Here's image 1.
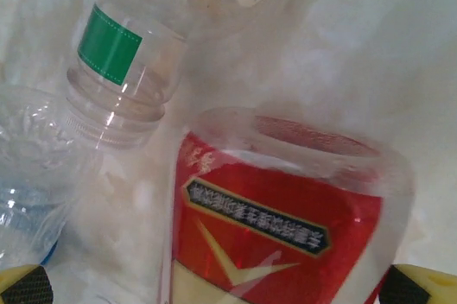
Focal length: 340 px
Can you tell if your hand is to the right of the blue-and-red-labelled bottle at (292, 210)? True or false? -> False
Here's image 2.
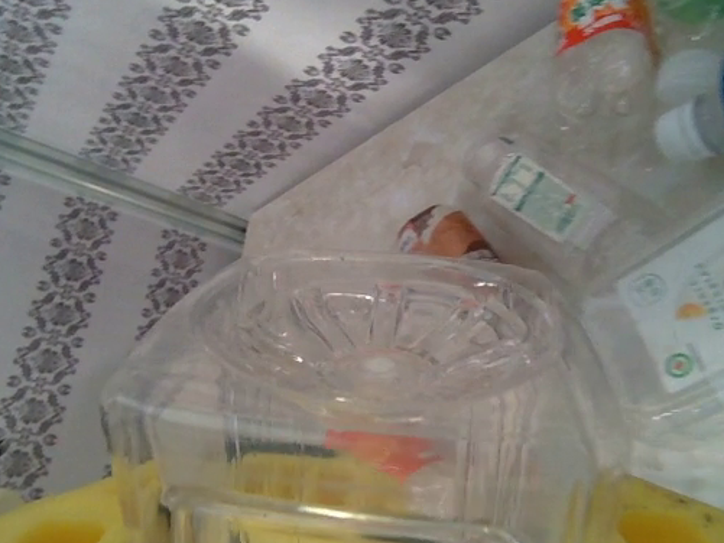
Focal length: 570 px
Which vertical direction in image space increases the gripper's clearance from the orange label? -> down
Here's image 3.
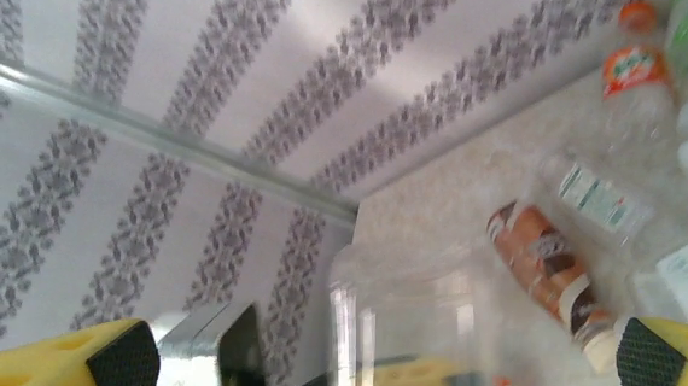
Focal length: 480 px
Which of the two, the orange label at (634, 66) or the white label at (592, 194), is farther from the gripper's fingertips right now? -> orange label
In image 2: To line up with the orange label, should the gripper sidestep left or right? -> right
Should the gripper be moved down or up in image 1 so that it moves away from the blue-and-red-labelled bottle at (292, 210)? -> down
